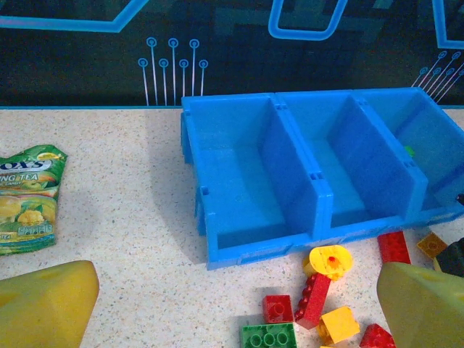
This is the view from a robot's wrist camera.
1. If the green packet located at (31, 173) and the green brick located at (272, 335) swapped places, which one would move rightward in the picture, the green packet located at (31, 173) or the green brick located at (272, 335)?
The green packet
2. Someone directly behind the camera, looking where it looks, wants to face the yellow brick located at (337, 326). Should they turn left or right?
Right
3. Which half of the picture would contain the red lego located at (308, 313), right or left, after a flip that keeps the top and bottom edges where they are?
Left
4. Which way, leftward or rightward in the camera's view, must the yellow brick located at (337, 326) be slid to knock into the green packet located at (31, 173)?
Leftward
5. With y measured downward from the top of the image, whose center has the higher y number, the green packet located at (31, 173) or the green brick located at (272, 335)?
The green brick
6. Scrolling through this picture from its upper end, which of the green packet located at (31, 173) or the green brick located at (272, 335) do you come across first?
The green packet
